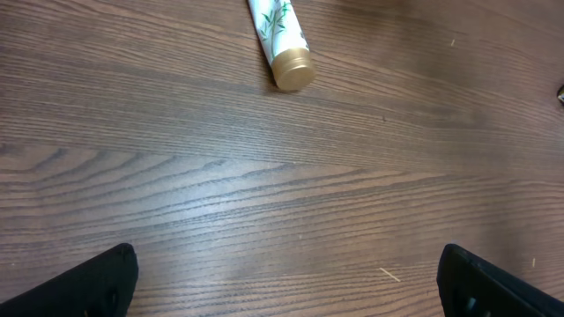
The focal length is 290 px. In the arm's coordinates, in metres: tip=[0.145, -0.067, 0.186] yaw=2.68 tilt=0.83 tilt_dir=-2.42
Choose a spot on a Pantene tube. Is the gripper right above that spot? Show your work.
Pantene tube: at (277, 25)
Going straight down, the gripper lands at: (200, 249)
Offset right in the picture ~ 0.059 m
Offset up in the picture ~ 0.249 m
Picture right, in the arm's axes = (cos(yaw), sin(yaw)) = (cos(2.68), sin(2.68)) = (-0.895, 0.445)
Picture up, in the arm's axes = (-sin(yaw), cos(yaw)) = (-0.445, -0.895)
Move = offset right * picture right + offset up * picture up = 0.059 * (-0.895, 0.445) + 0.249 * (-0.445, -0.895) = (-0.164, -0.197) m
Goal = tip + move = (0.145, -0.067) + (-0.164, -0.197) = (-0.019, -0.264) m
Length of the move = sqrt((-0.164)**2 + (-0.197)**2) = 0.256 m
Lined up (within 0.02 m)? 0.256 >= 0.02, so no
